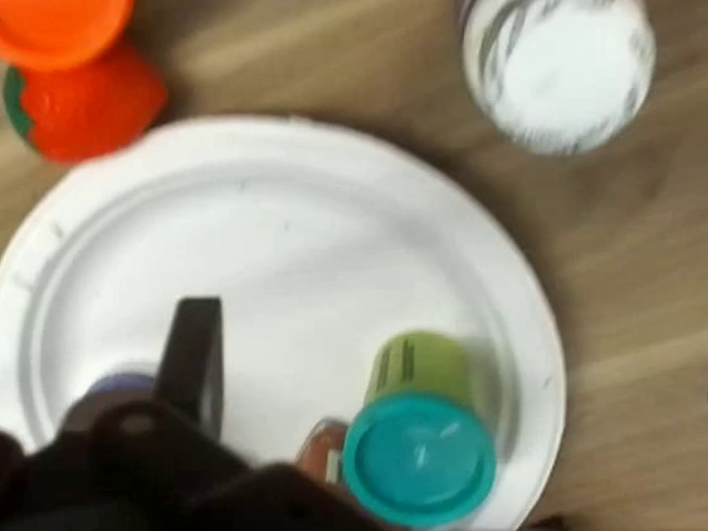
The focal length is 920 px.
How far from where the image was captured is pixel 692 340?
0.352 meters

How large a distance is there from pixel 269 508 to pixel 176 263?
0.846ft

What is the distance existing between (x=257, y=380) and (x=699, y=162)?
0.595 ft

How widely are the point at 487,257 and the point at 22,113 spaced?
160 millimetres

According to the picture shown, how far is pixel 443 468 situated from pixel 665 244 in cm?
11.2

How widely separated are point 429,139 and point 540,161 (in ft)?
0.128

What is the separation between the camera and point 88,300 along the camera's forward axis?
1.146 feet

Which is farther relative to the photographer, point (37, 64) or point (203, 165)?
point (203, 165)

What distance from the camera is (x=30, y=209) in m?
0.339

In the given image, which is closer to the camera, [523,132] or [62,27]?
[523,132]

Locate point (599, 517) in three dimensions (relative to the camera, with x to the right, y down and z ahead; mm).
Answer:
(99, 102, 391)

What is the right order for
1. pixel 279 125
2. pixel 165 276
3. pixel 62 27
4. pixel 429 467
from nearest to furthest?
1. pixel 62 27
2. pixel 279 125
3. pixel 429 467
4. pixel 165 276

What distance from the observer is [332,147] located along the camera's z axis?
0.303 m

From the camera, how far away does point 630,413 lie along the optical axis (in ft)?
1.206

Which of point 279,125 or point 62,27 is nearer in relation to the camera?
point 62,27

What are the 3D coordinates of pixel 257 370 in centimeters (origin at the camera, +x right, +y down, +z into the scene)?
(-3.8, 4.1, 36.4)

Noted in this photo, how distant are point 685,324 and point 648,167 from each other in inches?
2.54

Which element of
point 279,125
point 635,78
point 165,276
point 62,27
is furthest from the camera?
point 165,276

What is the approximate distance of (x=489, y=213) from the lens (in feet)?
1.087

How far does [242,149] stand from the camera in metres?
0.304

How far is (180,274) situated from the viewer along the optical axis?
346 mm

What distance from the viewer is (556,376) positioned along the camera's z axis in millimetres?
337

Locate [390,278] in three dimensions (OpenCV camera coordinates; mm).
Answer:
(13, 5, 341)
